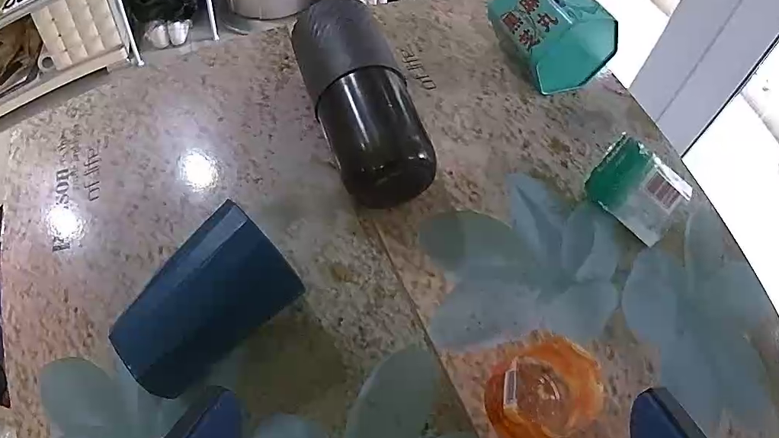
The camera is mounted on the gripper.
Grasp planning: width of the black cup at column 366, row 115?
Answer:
I'd put it at 7.1 centimeters.
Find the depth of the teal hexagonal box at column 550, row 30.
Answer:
The depth is 37.1 centimeters.
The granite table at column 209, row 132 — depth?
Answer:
About 35.4 centimeters from the camera.
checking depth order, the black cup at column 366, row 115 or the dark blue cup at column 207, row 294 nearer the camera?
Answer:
Should be the dark blue cup.
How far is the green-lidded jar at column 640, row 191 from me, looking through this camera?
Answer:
Approximately 33.7 centimeters.
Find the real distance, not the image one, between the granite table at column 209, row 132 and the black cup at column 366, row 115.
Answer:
Estimated: 15.5 centimeters.
